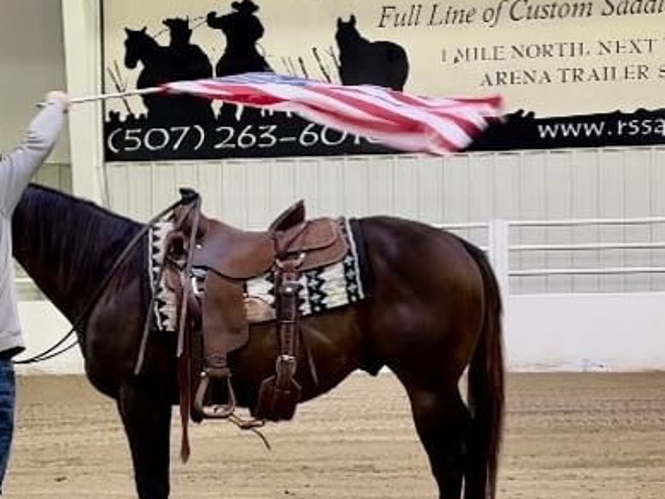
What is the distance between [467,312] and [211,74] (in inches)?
334

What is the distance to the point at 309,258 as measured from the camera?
4.19 metres

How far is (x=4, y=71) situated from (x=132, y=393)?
29.6 feet

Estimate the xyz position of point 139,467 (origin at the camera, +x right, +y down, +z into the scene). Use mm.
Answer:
(-710, 804, 4050)

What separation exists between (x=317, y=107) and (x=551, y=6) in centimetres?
821

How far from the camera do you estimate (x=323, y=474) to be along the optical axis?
20.5ft

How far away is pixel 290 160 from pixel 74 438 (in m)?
5.37

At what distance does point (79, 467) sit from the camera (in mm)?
6476

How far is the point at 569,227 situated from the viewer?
39.2 ft

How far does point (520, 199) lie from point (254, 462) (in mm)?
6229

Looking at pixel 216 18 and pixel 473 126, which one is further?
pixel 216 18

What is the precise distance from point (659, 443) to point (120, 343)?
4140mm

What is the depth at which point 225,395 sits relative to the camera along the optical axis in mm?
4067

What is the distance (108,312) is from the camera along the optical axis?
13.3 ft

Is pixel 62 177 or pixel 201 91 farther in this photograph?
pixel 62 177

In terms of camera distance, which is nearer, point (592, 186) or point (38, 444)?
point (38, 444)

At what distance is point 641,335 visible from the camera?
10.3m

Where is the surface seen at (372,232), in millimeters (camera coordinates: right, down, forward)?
(150, -64, 4322)

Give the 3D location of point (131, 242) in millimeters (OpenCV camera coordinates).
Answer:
(-758, -27, 4173)

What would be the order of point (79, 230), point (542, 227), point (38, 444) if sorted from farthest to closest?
point (542, 227) → point (38, 444) → point (79, 230)

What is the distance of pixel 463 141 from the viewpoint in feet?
14.4

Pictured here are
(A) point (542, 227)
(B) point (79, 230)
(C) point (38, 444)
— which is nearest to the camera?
(B) point (79, 230)

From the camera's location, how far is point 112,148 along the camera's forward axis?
1205 centimetres
